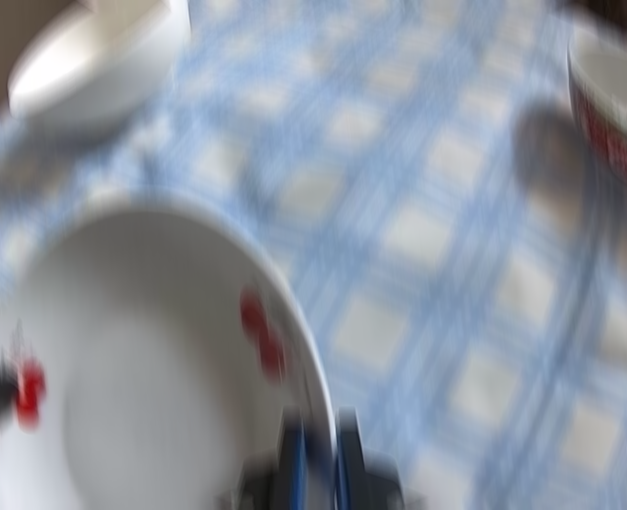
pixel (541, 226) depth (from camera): 18.7 centimeters
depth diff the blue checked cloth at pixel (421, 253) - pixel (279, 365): 5.0 centimeters
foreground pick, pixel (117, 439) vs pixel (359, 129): Pixel (117, 439)
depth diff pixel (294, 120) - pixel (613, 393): 8.1 centimeters
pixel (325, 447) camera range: 10.7 centimeters
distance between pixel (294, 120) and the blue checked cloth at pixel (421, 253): 10.5 centimeters
